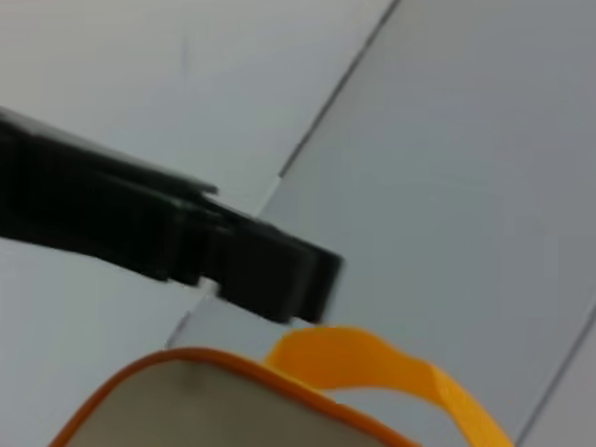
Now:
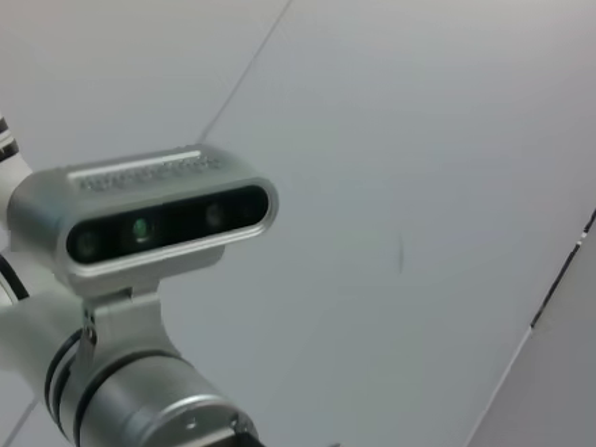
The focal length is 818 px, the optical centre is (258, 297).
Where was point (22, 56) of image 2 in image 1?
out of view
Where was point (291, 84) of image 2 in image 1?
out of view
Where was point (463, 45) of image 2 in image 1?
out of view
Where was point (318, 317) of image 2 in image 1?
[94, 106]
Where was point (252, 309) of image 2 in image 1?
[19, 86]
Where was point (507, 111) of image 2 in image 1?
out of view
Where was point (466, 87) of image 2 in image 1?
out of view
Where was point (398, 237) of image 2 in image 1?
[187, 30]
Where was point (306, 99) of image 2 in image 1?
out of view
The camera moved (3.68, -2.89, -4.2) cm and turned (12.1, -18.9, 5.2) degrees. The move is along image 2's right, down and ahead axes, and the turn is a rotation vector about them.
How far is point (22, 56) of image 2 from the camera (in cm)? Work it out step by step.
In image 1: out of view, so can't triangulate
Depth by eye ≈ 73.0 cm
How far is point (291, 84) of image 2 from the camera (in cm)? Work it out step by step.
In image 1: out of view, so can't triangulate
Depth by eye ≈ 80.7 cm
